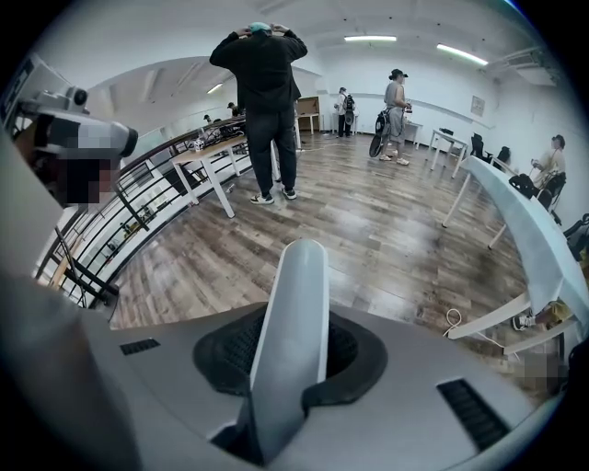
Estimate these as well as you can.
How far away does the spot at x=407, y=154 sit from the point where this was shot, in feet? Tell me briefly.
About 8.3 feet from the camera.

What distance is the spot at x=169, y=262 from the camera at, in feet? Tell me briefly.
Roughly 3.8 feet.

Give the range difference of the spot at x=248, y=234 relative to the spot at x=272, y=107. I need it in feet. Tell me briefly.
1.4 feet more distance.

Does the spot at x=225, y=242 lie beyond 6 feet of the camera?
no

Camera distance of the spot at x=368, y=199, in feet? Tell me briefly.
Maybe 4.7 feet.

